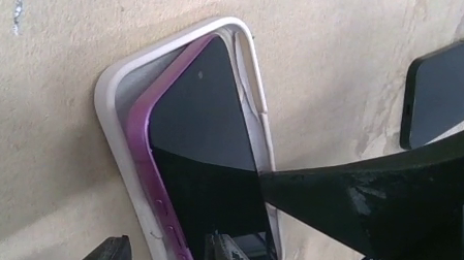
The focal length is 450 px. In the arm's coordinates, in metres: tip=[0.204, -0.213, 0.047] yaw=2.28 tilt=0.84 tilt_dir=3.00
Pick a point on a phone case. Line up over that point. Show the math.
Phone case: at (110, 93)
Where the gripper would land: (107, 207)
Error right in the image ≈ 0.000 m
Error up in the image ≈ 0.046 m
Image right, in the arm's axes = (cos(yaw), sin(yaw)) = (cos(2.28), sin(2.28)) = (-0.651, 0.759)
Image up, in the arm's axes = (-sin(yaw), cos(yaw)) = (-0.759, -0.651)
Move = error right · image right + error up · image up = 0.000 · (-0.651, 0.759) + 0.046 · (-0.759, -0.651) = (-0.035, -0.030) m
New position = tip + move = (0.204, -0.213) + (-0.035, -0.030) = (0.169, -0.243) m
Distance to move = √((-0.035)² + (-0.030)²) = 0.046 m
Already lined up (within 0.02 m)? 0.046 ≥ 0.02, so no
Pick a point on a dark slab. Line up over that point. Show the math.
Dark slab: at (451, 88)
Where the gripper would land: (107, 207)
Error right in the image ≈ 0.307 m
Error up in the image ≈ 0.023 m
Image right, in the arm's axes = (cos(yaw), sin(yaw)) = (cos(2.28), sin(2.28)) = (-0.651, 0.759)
Image up, in the arm's axes = (-sin(yaw), cos(yaw)) = (-0.759, -0.651)
Move = error right · image right + error up · image up = 0.307 · (-0.651, 0.759) + 0.023 · (-0.759, -0.651) = (-0.217, 0.218) m
New position = tip + move = (0.204, -0.213) + (-0.217, 0.218) = (-0.013, 0.005) m
Distance to move = √((-0.217)² + 0.218²) = 0.308 m
Already lined up (within 0.02 m)? 0.308 ≥ 0.02, so no
